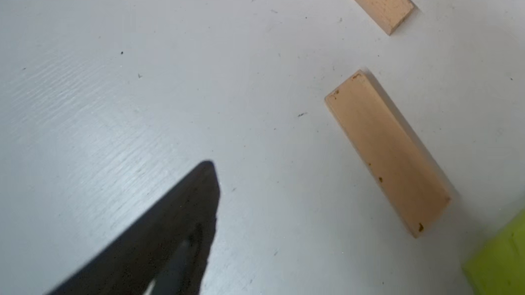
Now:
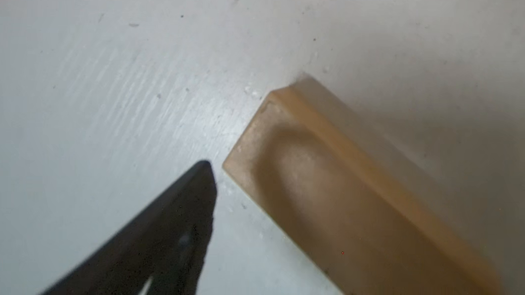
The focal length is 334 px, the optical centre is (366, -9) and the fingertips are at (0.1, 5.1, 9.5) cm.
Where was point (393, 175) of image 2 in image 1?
[404, 134]
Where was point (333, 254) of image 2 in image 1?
[374, 157]
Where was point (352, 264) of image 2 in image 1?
[382, 164]
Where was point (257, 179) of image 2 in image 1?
[342, 112]
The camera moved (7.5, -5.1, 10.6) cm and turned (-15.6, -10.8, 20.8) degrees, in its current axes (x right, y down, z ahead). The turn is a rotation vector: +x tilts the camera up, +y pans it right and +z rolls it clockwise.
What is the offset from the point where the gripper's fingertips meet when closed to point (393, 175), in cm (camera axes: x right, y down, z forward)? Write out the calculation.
In image 1: (404, 134)
Lens distortion: small
Corrected for the turn = (404, 134) rotated by (15.6, 10.8, -20.8) degrees = (496, 8)
Shift in y = 8 - 175 = -167 px
Pixels from centre = 8 - (-9) = 17 px
Depth = (focal length · move down - pixels from centre · move ahead) / shift = (334 · (-5.1) - 17 · 10.6) / (-167) = (-1703.4 - 180.2) / (-167) = -1883.6 / (-167) = 11.3 cm
Right of the camera ≈ 0.9 cm
Down from the camera ≈ 5.8 cm
Offset = (right, down, depth) - fingertips = (0.9, 5.8, 11.3) - (0.1, 5.1, 9.5) = (0.8, 0.7, 1.8) cm
Would the fingertips close on that exact spot? maybe
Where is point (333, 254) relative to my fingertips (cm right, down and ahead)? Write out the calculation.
In image 1: (374, 157)
Lens distortion: small
Corrected for the turn = (374, 157) rotated by (15.6, 10.8, -20.8) degrees = (474, 37)
Shift in y = 37 - 254 = -217 px
Pixels from centre = 37 - (-9) = 46 px
Depth = (focal length · move down - pixels from centre · move ahead) / shift = (334 · (-5.1) - 46 · 10.6) / (-217) = (-1703.4 - 487.6) / (-217) = -2191 / (-217) = 10.1 cm
Right of the camera ≈ -1.0 cm
Down from the camera ≈ 7.4 cm
Offset = (right, down, depth) - fingertips = (-1.0, 7.4, 10.1) - (0.1, 5.1, 9.5) = (-1.1, 2.3, 0.6) cm
Would the fingertips close on that exact spot? no
